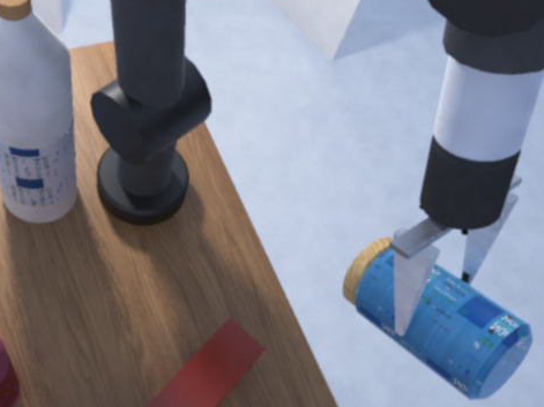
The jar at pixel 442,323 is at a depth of 511mm.
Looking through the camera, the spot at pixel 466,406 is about 1579mm away.
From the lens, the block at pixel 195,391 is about 642mm away.
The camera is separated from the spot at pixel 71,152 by 695mm.
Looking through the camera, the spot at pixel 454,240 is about 1806mm away.
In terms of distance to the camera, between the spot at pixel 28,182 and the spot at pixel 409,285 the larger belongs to the spot at pixel 28,182.
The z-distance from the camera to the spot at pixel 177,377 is 644mm.
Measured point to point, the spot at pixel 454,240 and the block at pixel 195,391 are 1293mm apart.
